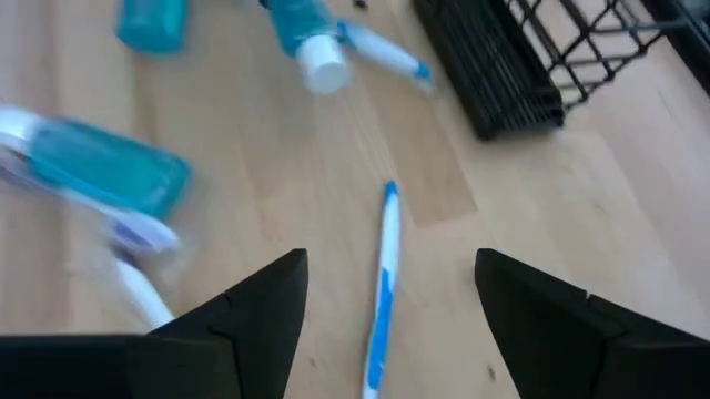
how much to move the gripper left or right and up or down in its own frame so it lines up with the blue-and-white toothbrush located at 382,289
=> Go 0.003 m right and 0.060 m down.
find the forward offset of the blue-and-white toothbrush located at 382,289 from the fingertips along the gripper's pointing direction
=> I'd say 0.073 m.
